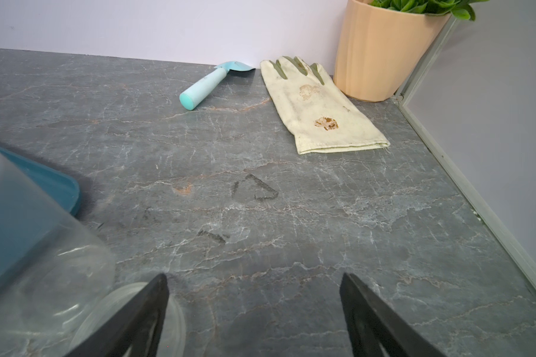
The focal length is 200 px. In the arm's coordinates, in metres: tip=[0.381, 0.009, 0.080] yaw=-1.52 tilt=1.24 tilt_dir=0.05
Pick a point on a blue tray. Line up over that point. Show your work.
Blue tray: at (60, 185)
Spot straight below the gripper: (252, 320)
Error right in the picture ≈ -0.199 m
Error up in the picture ≈ 0.103 m
Picture right, in the arm's axes = (cos(yaw), sin(yaw)) = (cos(-1.52), sin(-1.52)) = (0.051, -0.999)
Picture up, in the arm's axes = (-sin(yaw), cos(yaw)) = (0.999, 0.051)
Move = error right × picture right + error up × picture up = -0.199 × (0.051, -0.999) + 0.103 × (0.999, 0.051) = (0.093, 0.204) m
Target = tip + move = (0.381, 0.009) + (0.093, 0.204) = (0.474, 0.213) m
Distance to move = √(0.093² + 0.204²) = 0.224 m
Lined up to begin with (within 0.02 m)? 0.224 ≥ 0.02, so no
